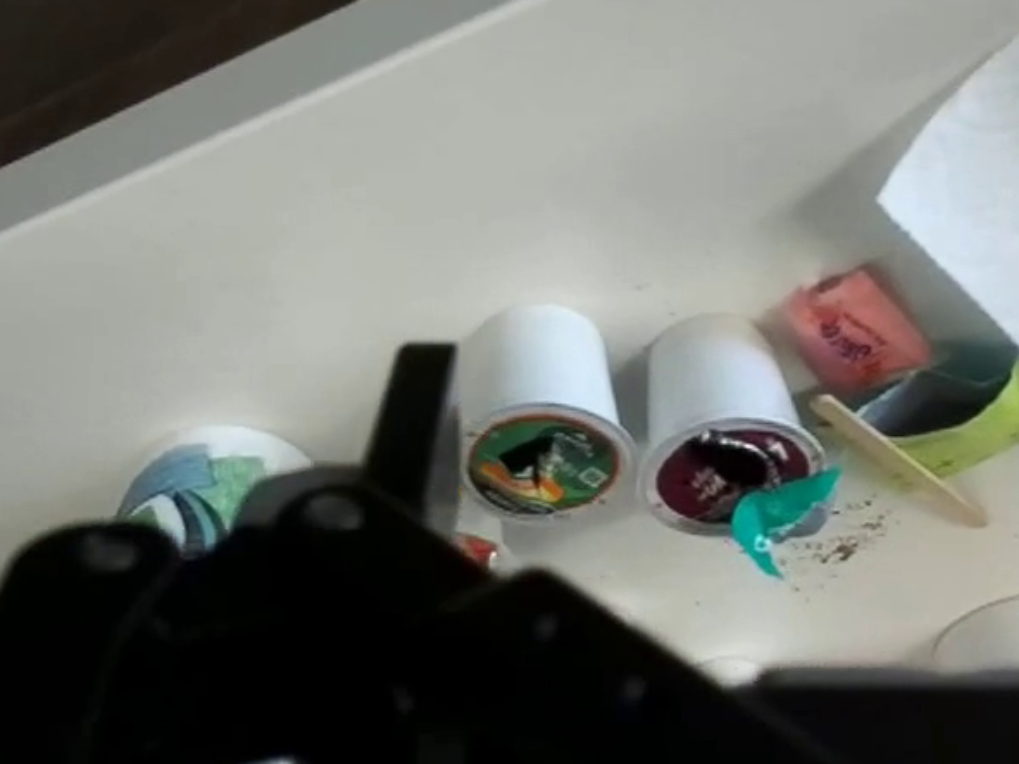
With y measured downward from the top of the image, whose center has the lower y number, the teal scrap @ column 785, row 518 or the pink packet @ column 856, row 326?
the pink packet
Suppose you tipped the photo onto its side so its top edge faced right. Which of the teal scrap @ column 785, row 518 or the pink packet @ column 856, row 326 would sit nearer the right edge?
the pink packet
